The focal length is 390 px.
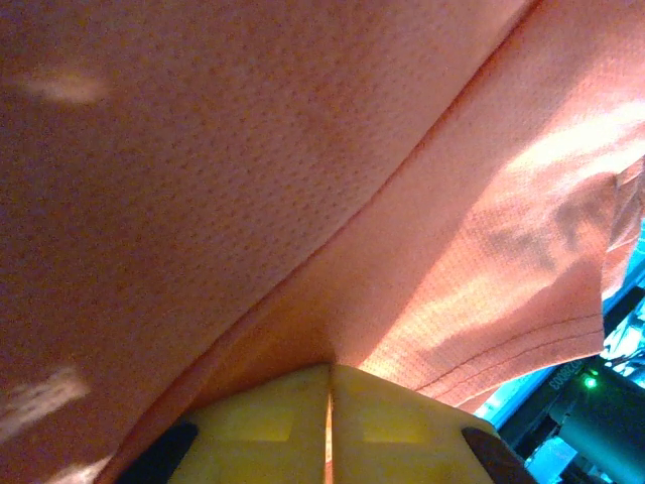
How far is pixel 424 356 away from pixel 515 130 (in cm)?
6.1

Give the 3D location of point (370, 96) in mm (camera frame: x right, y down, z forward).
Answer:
(8, -23, 62)

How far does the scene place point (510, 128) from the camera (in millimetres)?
84

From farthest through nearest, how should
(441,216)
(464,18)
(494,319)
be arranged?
1. (494,319)
2. (441,216)
3. (464,18)

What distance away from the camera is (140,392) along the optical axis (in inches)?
2.43

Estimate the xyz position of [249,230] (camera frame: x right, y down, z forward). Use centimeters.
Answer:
(-1.1, -0.2, 6.0)

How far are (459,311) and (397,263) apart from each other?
1.22 inches

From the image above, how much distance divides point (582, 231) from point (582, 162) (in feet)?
0.090

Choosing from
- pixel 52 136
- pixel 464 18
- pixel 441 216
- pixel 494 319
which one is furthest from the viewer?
pixel 494 319

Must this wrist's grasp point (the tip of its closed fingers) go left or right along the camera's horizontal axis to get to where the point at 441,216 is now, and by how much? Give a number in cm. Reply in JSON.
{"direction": "right", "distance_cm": 2.5}

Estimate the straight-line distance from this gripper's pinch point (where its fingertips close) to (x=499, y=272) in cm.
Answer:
5.5

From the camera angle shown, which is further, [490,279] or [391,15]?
[490,279]

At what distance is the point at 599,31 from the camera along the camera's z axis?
0.278ft

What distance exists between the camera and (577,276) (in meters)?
0.128

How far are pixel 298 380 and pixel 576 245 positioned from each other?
10.0 cm

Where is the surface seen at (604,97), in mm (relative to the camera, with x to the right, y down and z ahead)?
(69, -35, 94)

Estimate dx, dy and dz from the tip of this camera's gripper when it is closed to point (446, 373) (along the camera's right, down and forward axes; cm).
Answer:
(3.5, 0.4, 2.1)

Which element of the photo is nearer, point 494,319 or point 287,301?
point 287,301

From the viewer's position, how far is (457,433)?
6.1 cm

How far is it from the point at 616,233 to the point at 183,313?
0.514ft

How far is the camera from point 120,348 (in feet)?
0.187

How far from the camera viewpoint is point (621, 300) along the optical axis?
297 millimetres

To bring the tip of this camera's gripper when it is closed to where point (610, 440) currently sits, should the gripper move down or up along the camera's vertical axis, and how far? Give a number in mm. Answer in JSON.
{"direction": "down", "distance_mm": 92}

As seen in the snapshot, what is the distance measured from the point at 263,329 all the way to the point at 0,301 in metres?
0.038

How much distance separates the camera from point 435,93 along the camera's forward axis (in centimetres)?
6.9

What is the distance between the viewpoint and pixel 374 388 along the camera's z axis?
76 mm
